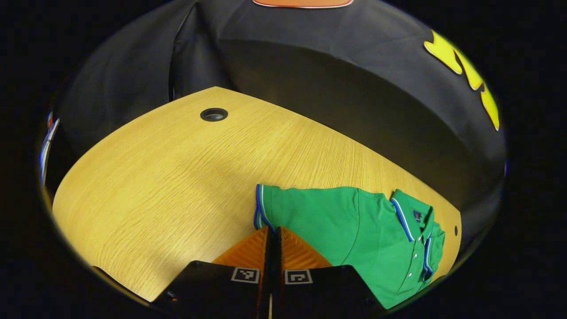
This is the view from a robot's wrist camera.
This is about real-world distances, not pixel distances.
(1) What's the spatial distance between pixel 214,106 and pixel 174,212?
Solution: I get 26.6 cm.
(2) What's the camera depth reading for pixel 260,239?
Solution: Roughly 10.7 cm.
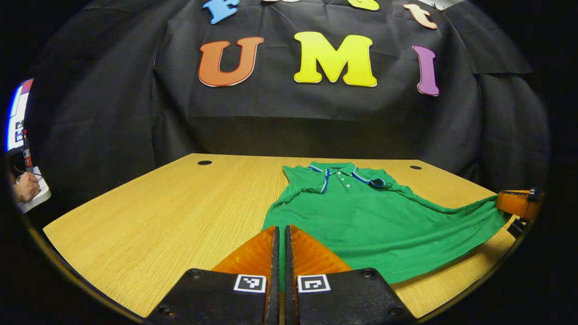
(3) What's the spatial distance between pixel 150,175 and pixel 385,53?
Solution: I get 108.2 cm.
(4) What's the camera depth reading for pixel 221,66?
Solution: Roughly 58.5 cm.
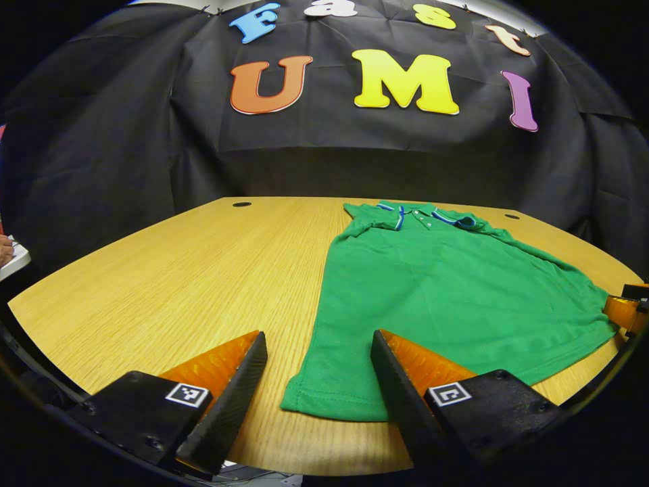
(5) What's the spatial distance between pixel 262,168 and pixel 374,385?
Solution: I get 72.8 cm.
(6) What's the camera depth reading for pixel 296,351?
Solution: Roughly 14.1 cm.
